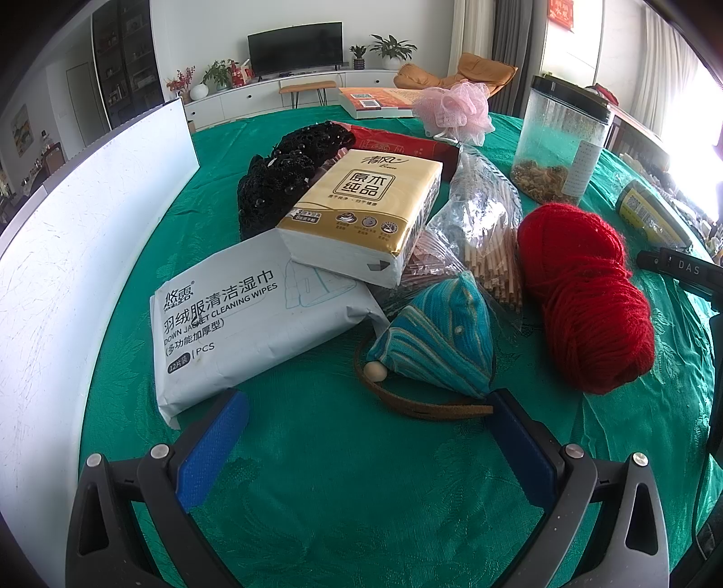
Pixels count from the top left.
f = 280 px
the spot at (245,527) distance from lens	0.076 meters.
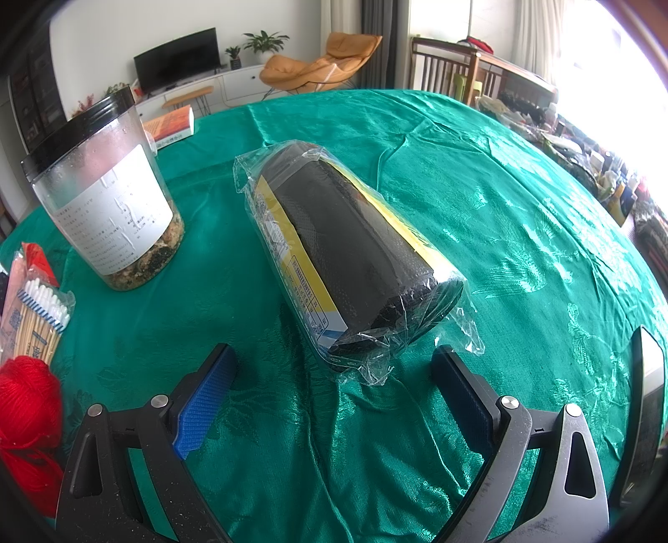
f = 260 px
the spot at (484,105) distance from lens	0.535 meters.
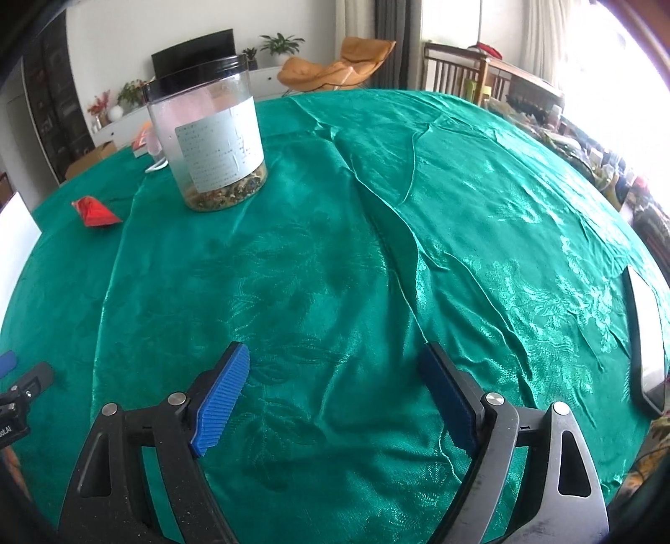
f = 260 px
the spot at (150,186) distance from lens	0.232 meters.
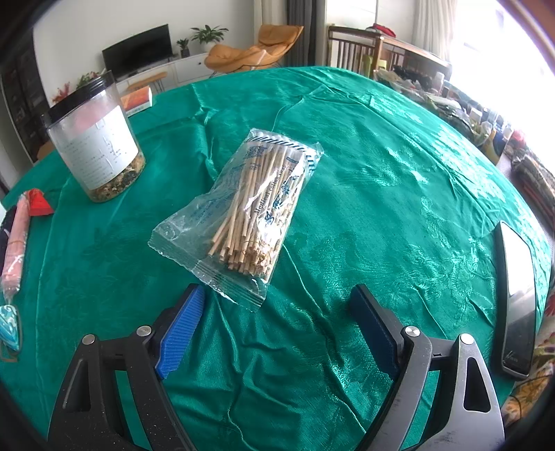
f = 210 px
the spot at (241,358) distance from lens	0.096 meters.
